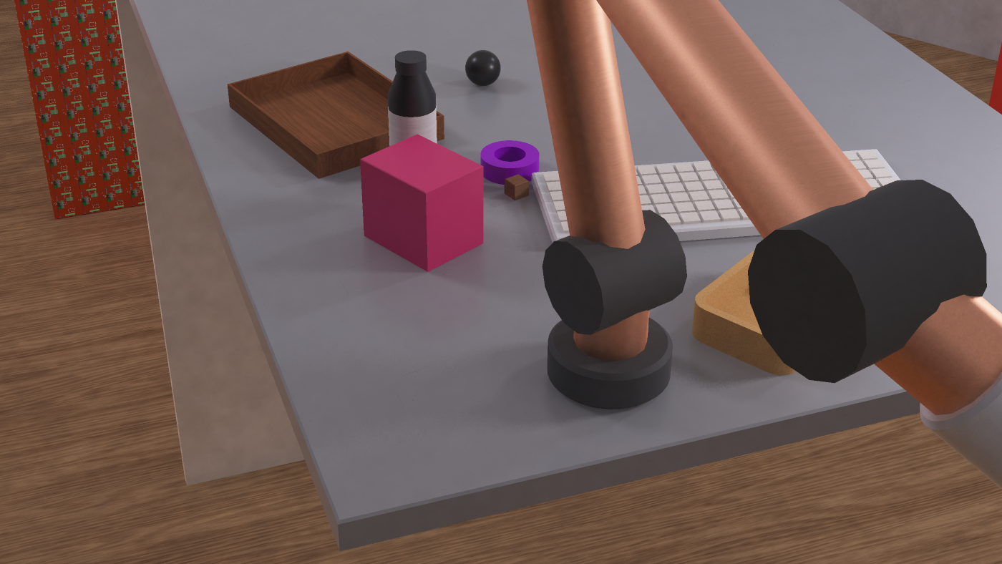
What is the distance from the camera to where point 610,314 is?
1.106m

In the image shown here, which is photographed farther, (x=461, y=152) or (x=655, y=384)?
(x=461, y=152)

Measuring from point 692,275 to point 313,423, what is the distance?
0.383 meters

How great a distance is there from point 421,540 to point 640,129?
1.030 metres

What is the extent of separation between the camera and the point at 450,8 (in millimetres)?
1836

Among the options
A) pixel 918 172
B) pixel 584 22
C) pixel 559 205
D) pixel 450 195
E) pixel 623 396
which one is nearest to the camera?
pixel 584 22

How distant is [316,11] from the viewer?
182.4 centimetres

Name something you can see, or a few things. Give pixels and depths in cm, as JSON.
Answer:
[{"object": "tray", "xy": [320, 111], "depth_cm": 158.7}]

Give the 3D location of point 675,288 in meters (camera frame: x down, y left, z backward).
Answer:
(0.005, -0.135, -1.137)

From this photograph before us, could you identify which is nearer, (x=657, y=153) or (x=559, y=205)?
(x=559, y=205)

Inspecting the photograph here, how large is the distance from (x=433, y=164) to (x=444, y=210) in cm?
4.6

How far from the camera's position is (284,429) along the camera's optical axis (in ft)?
8.156

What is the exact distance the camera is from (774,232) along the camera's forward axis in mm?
687

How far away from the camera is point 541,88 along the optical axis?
5.397ft

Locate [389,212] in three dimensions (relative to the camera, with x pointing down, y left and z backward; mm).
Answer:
(-63, 101, -1330)

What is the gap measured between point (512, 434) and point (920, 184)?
0.494 metres

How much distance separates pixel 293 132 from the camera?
1546mm

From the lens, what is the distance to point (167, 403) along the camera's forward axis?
2666 mm
